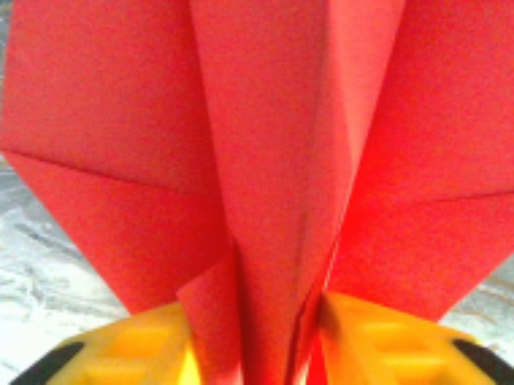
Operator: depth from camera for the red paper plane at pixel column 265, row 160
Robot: 6.8 cm
